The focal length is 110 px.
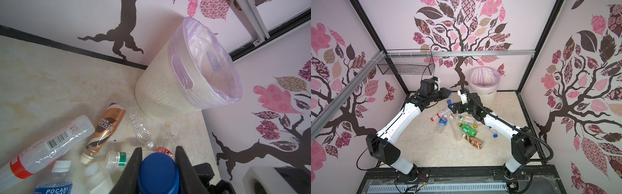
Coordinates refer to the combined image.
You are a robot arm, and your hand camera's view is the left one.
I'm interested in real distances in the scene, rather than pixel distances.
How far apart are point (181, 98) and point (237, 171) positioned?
2.084 ft

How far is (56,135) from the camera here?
24.8 centimetres

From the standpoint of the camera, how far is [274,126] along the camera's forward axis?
509 millimetres

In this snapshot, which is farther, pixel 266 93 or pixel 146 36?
pixel 266 93

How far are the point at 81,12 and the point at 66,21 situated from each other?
61 mm

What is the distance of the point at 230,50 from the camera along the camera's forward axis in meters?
0.645

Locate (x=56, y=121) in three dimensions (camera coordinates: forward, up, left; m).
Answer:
(0.294, -0.075, 0.273)

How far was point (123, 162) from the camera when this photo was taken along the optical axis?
12.27 inches

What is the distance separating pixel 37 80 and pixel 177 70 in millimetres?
383

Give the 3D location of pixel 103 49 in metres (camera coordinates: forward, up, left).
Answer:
(0.447, 0.165, 0.223)

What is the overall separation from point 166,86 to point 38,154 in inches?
12.45

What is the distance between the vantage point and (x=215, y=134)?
715 mm

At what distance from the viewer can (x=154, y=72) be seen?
1.126ft

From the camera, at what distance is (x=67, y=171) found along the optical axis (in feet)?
0.820

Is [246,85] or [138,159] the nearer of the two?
[138,159]

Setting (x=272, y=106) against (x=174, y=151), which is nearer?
(x=174, y=151)

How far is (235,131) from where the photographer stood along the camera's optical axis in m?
0.630
